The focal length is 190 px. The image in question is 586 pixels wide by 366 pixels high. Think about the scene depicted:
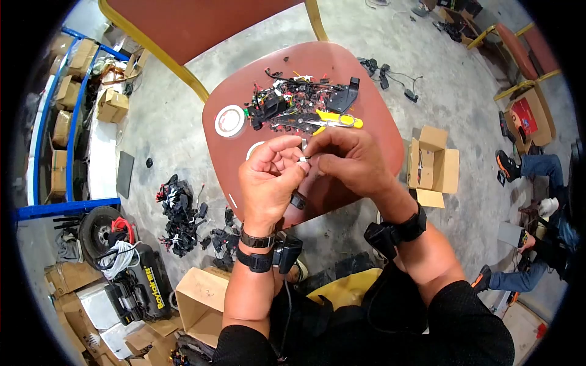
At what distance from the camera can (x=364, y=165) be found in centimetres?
21.9

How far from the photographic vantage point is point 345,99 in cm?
31.3

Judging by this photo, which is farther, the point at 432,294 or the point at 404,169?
the point at 404,169

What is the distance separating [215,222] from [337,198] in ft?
2.41

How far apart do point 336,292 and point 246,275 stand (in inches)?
14.58

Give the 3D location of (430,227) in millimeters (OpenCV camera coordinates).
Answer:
(207, 65, 235)

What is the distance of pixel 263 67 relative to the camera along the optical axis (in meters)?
0.36

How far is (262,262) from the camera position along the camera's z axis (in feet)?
0.87

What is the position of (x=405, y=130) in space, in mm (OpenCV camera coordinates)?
(503, -260, 747)

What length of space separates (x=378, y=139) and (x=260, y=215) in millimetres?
251

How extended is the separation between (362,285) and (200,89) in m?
0.74

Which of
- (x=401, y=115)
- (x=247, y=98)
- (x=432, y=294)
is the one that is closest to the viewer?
(x=432, y=294)

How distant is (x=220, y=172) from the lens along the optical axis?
381mm

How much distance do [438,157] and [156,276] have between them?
1667 mm

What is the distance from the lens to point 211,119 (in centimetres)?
38.0

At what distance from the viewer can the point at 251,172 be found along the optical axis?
230mm

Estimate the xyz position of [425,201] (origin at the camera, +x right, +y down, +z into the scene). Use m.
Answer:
(0.501, 0.061, 0.610)

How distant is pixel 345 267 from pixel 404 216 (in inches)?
21.48

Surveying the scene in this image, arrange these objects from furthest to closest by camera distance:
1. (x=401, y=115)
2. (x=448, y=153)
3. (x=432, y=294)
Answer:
1. (x=401, y=115)
2. (x=448, y=153)
3. (x=432, y=294)

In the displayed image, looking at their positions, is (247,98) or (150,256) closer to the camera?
(247,98)

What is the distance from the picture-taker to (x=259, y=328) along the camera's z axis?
264 mm

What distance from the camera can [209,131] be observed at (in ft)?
1.26
